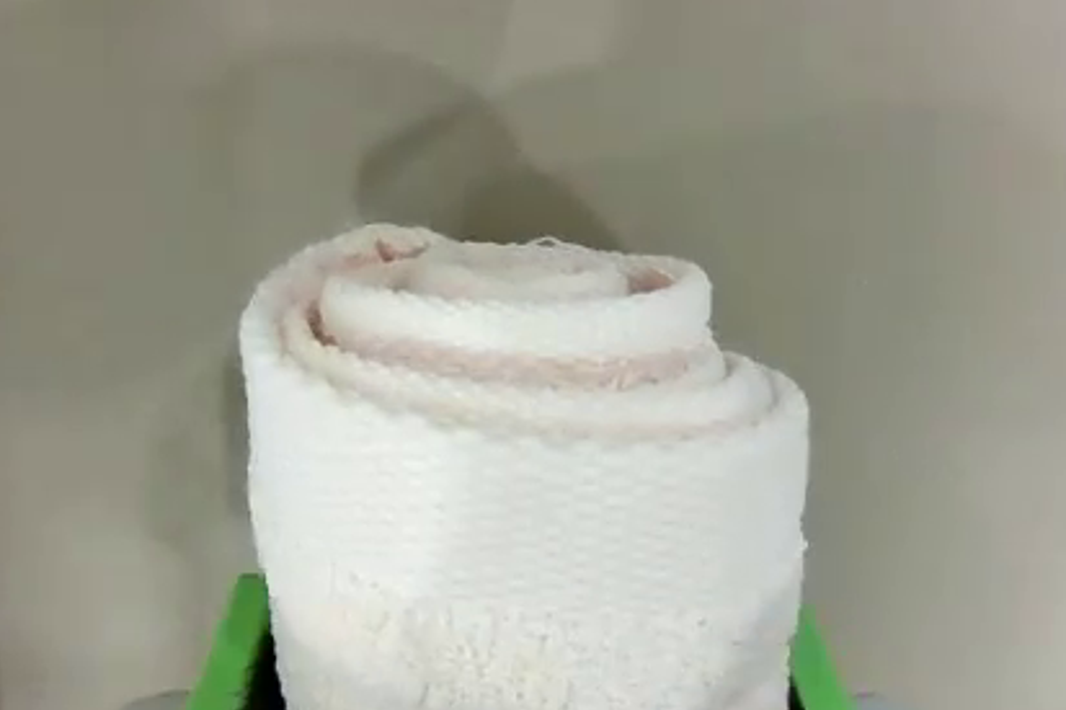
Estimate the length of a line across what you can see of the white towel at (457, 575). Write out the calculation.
Actual size ≈ 5.8 cm
Endpoints: (267, 572), (798, 583)
Apparent size = √((798 - 267)² + (583 - 572)²) = 531 px
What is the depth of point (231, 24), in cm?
14.0
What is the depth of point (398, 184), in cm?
14.8
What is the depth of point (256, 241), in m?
0.15
